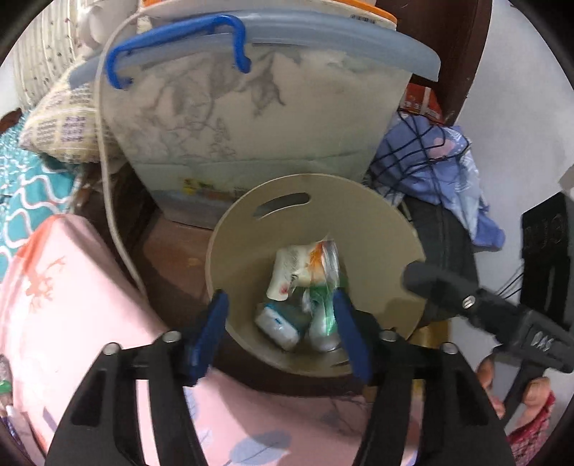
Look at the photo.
How far does the camera sit from the surface at (154, 261)?
=> 41 centimeters.
How far does the camera sit from the surface at (292, 264)?
=> 29 centimeters.
How far does the camera sit from the surface at (309, 188)?
=> 26 centimeters.
How far does the camera sit from the surface at (116, 234)?
=> 21 centimeters.
How far does the camera sit from the surface at (461, 219)?
=> 46 centimeters.
How far does the camera sit from the surface at (169, 169)?
=> 29 centimeters.
The surface at (116, 234) to the surface at (292, 264), how far?
=> 23 centimeters.
How far from the camera would you say the surface at (184, 351) is?
=> 7 centimeters.
